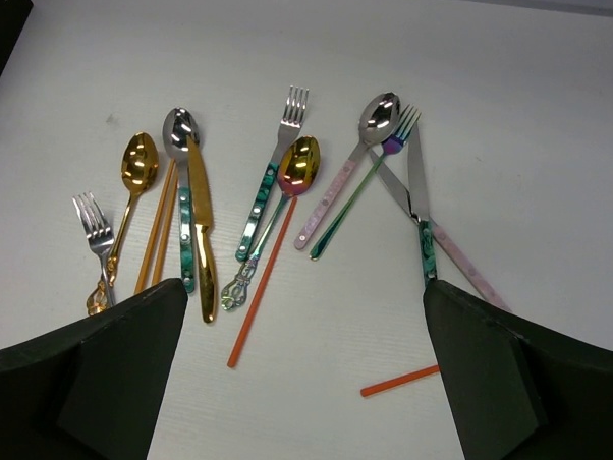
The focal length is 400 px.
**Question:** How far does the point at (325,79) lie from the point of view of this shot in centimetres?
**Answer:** ~49.3 centimeters

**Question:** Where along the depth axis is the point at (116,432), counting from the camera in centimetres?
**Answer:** ~9.6 centimeters

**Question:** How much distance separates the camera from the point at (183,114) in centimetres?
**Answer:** ~45.0 centimeters

